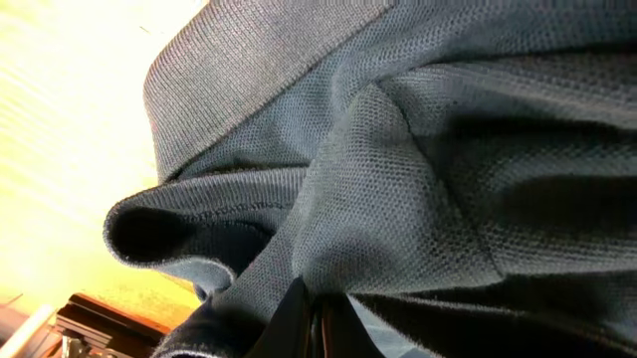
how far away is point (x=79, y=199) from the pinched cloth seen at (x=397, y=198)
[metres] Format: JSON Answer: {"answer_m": 0.196}
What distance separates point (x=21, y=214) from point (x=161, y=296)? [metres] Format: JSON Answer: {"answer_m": 0.109}
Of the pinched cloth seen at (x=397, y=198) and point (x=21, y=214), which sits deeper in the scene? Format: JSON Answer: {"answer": "point (x=21, y=214)"}
